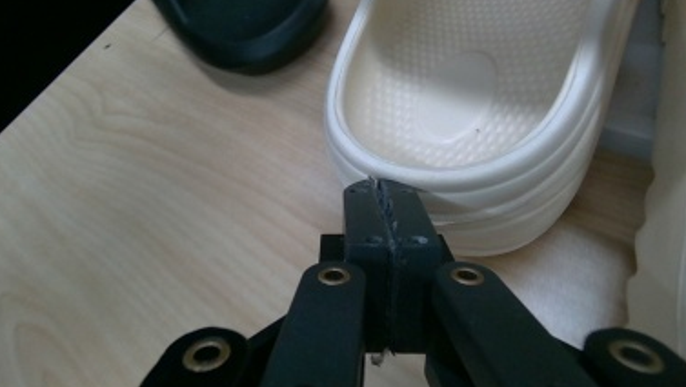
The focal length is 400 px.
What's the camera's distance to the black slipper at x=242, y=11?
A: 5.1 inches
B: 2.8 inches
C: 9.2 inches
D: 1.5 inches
C: 9.2 inches
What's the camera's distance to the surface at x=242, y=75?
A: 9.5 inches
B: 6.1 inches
A: 9.5 inches
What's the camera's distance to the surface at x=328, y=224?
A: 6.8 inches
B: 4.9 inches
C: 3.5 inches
A: 6.8 inches
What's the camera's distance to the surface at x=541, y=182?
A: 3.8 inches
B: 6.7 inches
A: 3.8 inches
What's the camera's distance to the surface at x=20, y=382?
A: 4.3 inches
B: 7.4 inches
B: 7.4 inches
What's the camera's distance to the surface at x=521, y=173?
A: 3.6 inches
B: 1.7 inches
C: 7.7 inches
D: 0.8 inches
A: 3.6 inches
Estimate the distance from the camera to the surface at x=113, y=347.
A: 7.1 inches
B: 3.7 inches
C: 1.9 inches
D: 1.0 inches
A: 7.1 inches
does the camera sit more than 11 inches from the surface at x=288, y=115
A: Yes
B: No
B: No
